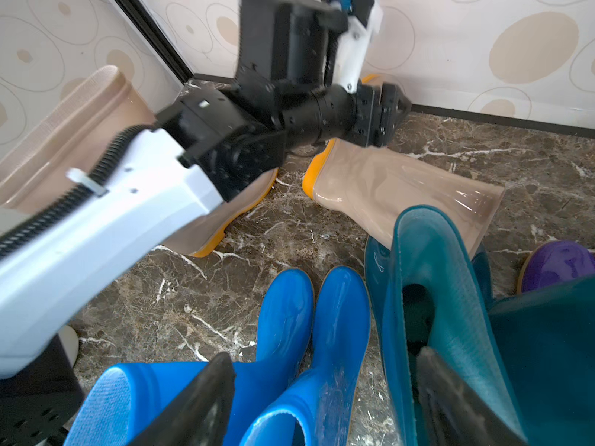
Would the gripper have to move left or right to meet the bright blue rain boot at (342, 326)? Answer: The answer is right.
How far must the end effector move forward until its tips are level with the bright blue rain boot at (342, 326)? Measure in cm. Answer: I'd say 18.1 centimetres.
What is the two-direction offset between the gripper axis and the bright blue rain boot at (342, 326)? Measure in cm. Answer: It's 2.2 centimetres right and 18.2 centimetres down in the gripper's frame.
